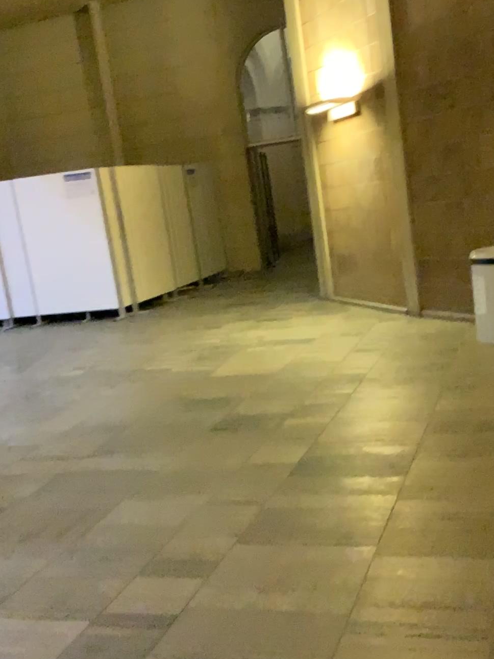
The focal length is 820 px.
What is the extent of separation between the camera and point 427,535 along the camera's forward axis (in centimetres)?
315

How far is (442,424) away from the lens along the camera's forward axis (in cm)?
449

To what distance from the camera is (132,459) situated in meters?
4.64

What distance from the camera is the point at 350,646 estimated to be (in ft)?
8.11

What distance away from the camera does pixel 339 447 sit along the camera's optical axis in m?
4.36

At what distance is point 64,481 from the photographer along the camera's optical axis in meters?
4.40

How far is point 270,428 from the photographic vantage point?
4857 mm

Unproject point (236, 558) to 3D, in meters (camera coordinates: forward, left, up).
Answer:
(3.21, 0.04, -0.90)

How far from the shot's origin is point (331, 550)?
10.4 feet

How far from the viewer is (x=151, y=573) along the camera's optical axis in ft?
10.4
